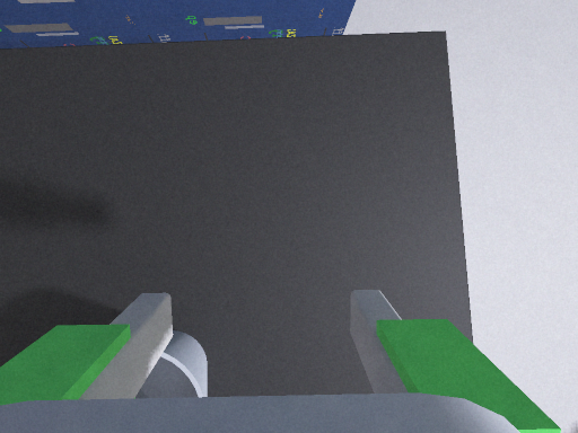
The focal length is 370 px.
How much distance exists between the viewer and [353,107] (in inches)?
13.09

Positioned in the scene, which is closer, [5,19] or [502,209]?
[5,19]

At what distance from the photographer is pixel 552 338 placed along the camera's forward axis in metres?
1.27

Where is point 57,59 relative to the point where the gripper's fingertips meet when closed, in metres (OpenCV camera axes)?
(-0.188, -0.180, 0.152)

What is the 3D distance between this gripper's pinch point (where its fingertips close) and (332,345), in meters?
0.18

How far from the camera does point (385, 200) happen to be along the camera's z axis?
33.1cm

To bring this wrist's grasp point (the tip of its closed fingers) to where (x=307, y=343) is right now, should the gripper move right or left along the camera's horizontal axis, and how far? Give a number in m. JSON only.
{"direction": "right", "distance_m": 0.029}

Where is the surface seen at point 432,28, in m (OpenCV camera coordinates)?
(0.502, -0.656, 1.288)

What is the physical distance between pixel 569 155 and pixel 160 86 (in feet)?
4.85

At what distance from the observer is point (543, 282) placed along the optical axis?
1280mm

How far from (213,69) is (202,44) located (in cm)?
2.4

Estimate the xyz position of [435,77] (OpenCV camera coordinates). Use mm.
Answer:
(134, -128, 338)

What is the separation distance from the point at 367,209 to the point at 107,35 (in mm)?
669

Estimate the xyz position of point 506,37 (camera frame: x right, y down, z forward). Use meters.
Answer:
(0.767, -0.632, 1.303)

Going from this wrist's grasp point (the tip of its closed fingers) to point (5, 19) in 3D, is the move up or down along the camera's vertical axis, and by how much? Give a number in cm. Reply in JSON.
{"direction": "up", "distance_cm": 38.7}

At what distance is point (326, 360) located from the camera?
0.32m

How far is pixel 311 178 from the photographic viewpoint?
0.33 m

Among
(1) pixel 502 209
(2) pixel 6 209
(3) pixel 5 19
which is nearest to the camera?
(2) pixel 6 209

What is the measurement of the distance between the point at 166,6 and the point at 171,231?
1.664 feet

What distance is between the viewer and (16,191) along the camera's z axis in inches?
12.30

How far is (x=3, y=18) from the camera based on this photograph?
641 millimetres

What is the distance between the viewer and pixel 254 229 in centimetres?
32.3

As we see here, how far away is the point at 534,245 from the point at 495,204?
0.20m

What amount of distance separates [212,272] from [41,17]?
2.069 feet

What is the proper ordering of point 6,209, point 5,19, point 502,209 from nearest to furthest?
point 6,209
point 5,19
point 502,209

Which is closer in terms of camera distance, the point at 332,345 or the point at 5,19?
the point at 332,345
